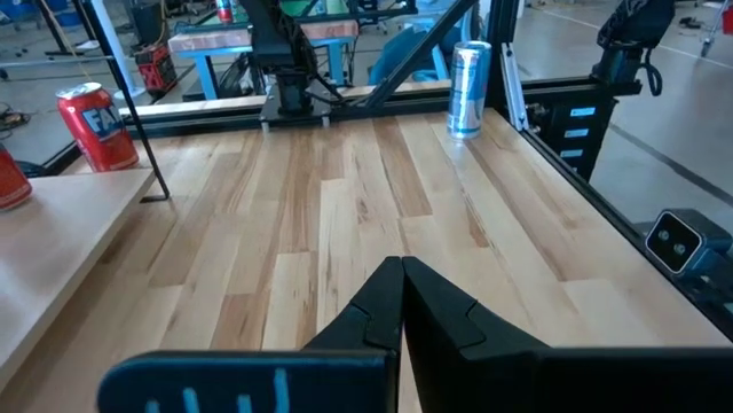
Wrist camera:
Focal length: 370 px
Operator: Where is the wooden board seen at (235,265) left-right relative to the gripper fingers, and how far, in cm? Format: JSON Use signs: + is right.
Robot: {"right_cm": -14.8}
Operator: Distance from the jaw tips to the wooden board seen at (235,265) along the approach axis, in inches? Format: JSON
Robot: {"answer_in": 9.5}
